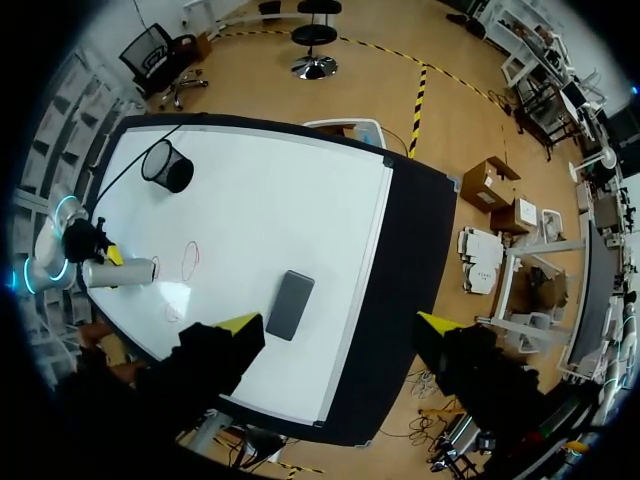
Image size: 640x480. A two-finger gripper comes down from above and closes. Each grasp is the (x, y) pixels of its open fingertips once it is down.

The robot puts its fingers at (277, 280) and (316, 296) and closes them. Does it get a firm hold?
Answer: Yes

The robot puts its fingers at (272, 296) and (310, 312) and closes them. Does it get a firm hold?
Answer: Yes

